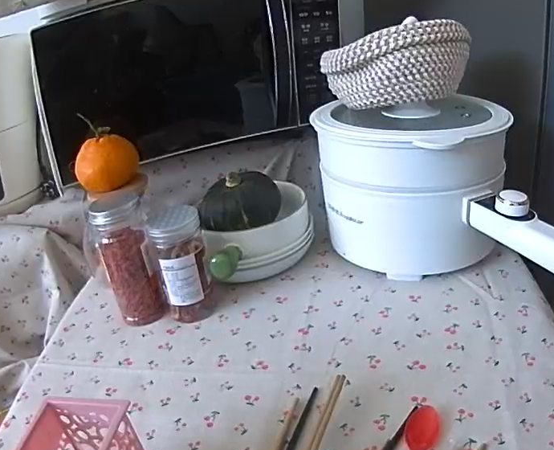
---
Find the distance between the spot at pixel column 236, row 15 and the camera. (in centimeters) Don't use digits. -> Sixty-seven centimetres
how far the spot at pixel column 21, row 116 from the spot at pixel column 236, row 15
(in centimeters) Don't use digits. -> Thirty-seven centimetres
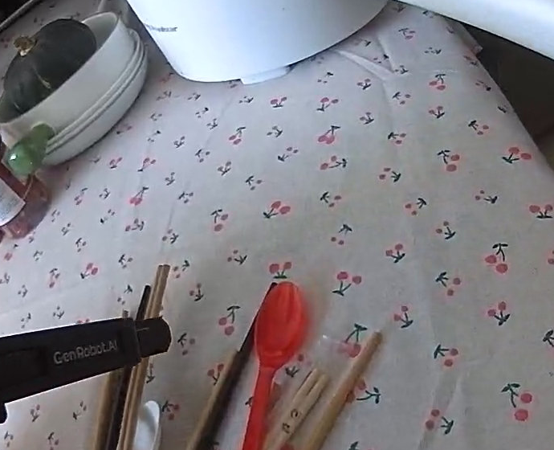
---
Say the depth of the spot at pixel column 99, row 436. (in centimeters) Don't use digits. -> Twenty-six centimetres
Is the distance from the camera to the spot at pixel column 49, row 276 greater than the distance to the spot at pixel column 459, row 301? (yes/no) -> Yes
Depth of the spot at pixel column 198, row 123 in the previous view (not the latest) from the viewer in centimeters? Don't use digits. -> Seventy-three centimetres
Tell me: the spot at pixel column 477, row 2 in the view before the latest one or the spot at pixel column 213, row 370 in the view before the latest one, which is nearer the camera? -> The spot at pixel column 213, row 370 in the view before the latest one
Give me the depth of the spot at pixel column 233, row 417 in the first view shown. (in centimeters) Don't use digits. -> Forty-one centimetres
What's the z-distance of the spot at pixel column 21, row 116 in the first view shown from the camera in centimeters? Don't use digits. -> Seventy-two centimetres
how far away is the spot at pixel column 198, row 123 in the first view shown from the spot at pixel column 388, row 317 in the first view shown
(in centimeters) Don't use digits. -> Forty-one centimetres
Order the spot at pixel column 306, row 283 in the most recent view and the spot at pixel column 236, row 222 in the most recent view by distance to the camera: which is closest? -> The spot at pixel column 306, row 283 in the most recent view
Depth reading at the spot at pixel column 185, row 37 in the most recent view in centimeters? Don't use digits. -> Thirty-seven centimetres
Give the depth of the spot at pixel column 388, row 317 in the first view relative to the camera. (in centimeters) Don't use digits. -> Fifty-one centimetres
